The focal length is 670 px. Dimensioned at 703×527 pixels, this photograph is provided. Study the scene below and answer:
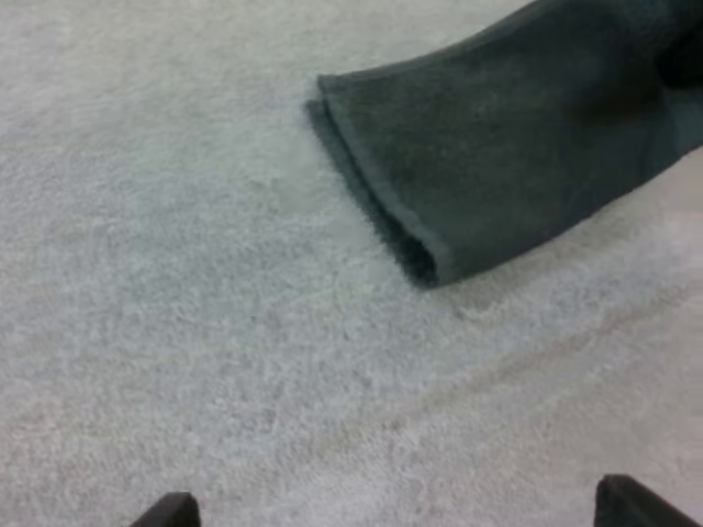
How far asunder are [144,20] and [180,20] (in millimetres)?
18

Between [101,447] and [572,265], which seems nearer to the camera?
[101,447]

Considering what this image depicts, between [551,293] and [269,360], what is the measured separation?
0.165 metres

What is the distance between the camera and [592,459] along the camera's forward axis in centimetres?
34.2

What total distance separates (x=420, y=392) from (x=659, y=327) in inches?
6.55

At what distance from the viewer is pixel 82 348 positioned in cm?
26.4

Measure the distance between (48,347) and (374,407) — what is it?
13.7 cm

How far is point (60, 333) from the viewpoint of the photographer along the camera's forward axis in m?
0.263

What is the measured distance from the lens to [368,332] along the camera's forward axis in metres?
0.316

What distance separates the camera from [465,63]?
39.4cm

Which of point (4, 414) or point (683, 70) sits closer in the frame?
point (4, 414)

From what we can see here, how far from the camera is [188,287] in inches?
11.42

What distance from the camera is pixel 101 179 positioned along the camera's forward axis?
0.292 m

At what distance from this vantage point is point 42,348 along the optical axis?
0.845 ft

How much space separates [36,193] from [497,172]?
0.233m

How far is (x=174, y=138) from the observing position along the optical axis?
31.3 centimetres

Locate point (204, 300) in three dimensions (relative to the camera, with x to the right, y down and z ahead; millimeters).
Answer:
(-70, 11, 291)

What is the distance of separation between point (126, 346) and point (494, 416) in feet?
0.569

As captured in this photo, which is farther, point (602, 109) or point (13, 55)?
point (602, 109)

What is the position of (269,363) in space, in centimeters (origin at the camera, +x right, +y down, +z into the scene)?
(-4.2, 3.9, 29.2)

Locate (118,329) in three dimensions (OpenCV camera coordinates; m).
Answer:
(-0.100, 0.022, 0.272)
